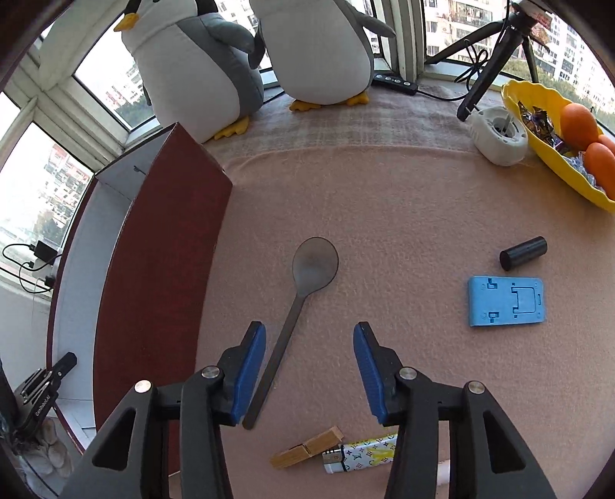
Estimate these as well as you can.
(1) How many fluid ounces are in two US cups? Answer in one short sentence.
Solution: Two US cups hold 16 US fluid ounces.
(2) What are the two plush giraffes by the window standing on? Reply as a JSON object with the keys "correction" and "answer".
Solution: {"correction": "The plush toys are penguins, not giraffes.", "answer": "a cloth-covered surface"}
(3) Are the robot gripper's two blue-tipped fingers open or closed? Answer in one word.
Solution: Open
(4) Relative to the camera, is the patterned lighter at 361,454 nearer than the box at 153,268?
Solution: yes
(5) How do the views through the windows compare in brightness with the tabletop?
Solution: The views through the windows are much brighter than the tabletop, with some parts washed out to white.
